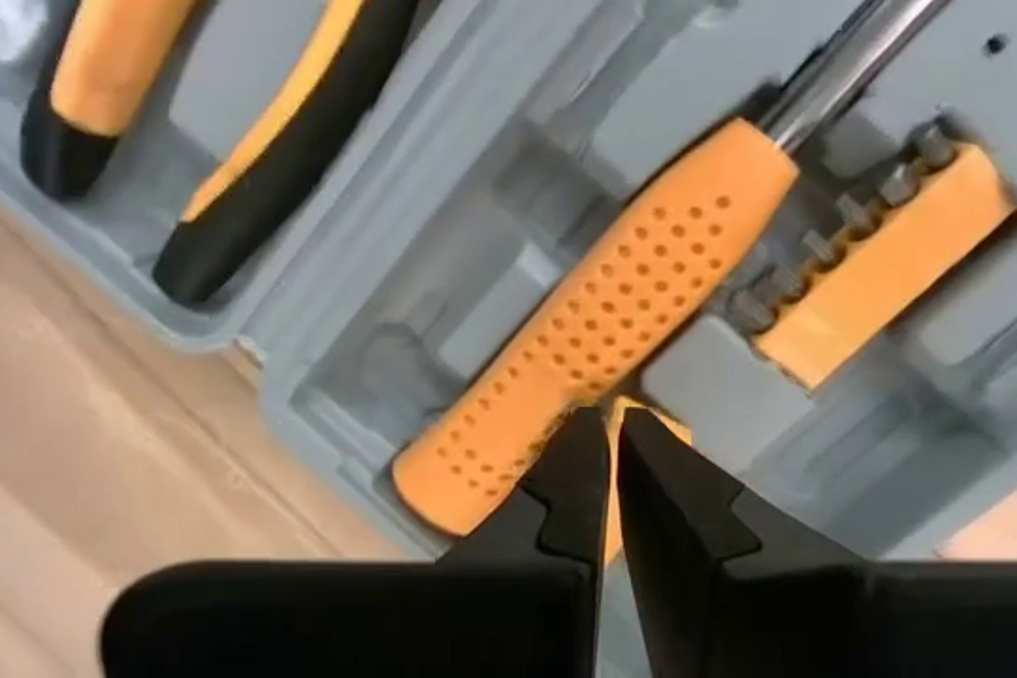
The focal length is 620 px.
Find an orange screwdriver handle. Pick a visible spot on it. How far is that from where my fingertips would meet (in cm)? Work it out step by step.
Where the fingertips would meet: at (629, 444), depth ≈ 10.9 cm
Orange screwdriver handle: at (677, 242), depth ≈ 11.0 cm
Ahead = object depth - fingertip depth = 11.0 - 10.9 = 0.1 cm
Right of the fingertips ≈ 0.9 cm
Down from the fingertips ≈ -3.6 cm
Distance = √(ahead² + right² + down²) = √(0.1² + 0.9² + (-3.6)²) = 3.7 cm
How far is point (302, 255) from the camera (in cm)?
12.4
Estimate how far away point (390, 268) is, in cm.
12.4
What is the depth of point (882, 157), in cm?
10.8
